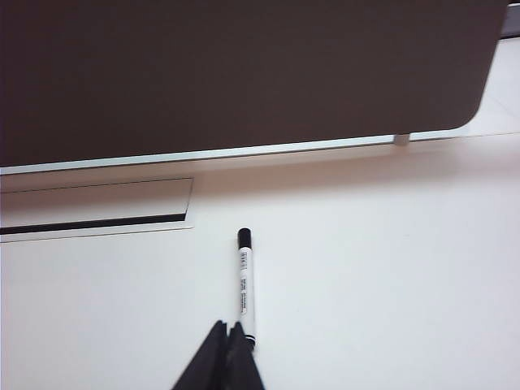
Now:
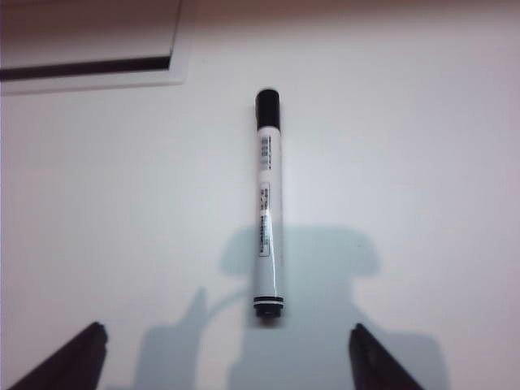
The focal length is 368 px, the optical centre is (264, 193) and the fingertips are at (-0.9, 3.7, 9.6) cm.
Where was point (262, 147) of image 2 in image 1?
[242, 258]
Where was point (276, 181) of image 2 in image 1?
[250, 275]
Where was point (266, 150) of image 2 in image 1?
[244, 259]
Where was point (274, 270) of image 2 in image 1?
[249, 321]
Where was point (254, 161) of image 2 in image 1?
[237, 266]
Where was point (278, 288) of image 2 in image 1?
[251, 331]
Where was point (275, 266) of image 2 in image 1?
[250, 319]
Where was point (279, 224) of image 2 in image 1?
[252, 298]
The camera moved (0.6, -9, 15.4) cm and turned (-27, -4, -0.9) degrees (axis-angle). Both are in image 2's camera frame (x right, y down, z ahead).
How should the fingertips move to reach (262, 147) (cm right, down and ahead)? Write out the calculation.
In image 1: (242, 258)
Lens distortion: small
Corrected for the turn = (242, 258) rotated by (27, 4, 0.9) degrees = (268, 80)
Parallax in y = 80 − 147 = -67 px
Pixels from centre = 80 − 193 = -113 px
Depth = (focal length × move down − pixels from centre × move ahead) / parallax = (368 × (-9) − (-113) × 15.4) / (-67) = (-3312 − (-1740.2)) / (-67) = -1571.8 / (-67) = 23.5 cm
Right of the camera = (x − centre x) × depth / focal length = (262 − 264) × 23.5 / 368 = -0.1 cm
Down from the camera = (y − centre y) × depth / focal length = (147 − 193) × 23.5 / 368 = -2.9 cm
From the fingertips = (right, down, depth) − fingertips = (-0.1, -2.9, 23.5) − (-0.9, 3.7, 9.6) = (0.8, -6.6, 13.9) cm
Is that point where the fingertips would close? no
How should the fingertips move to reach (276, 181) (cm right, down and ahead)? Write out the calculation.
In image 1: (250, 275)
Lens distortion: small
Corrected for the turn = (250, 275) rotated by (27, 4, 0.9) degrees = (276, 98)
Parallax in y = 98 − 181 = -83 px
Pixels from centre = 98 − 193 = -95 px
Depth = (focal length × move down − pixels from centre × move ahead) / parallax = (368 × (-9) − (-95) × 15.4) / (-83) = (-3312 − (-1463)) / (-83) = -1849 / (-83) = 22.3 cm
Right of the camera = (x − centre x) × depth / focal length = (276 − 264) × 22.3 / 368 = 0.7 cm
Down from the camera = (y − centre y) × depth / focal length = (181 − 193) × 22.3 / 368 = -0.7 cm
From the fingertips = (right, down, depth) − fingertips = (0.7, -0.7, 22.3) − (-0.9, 3.7, 9.6) = (1.6, -4.4, 12.7) cm
Is that point where the fingertips would close? no
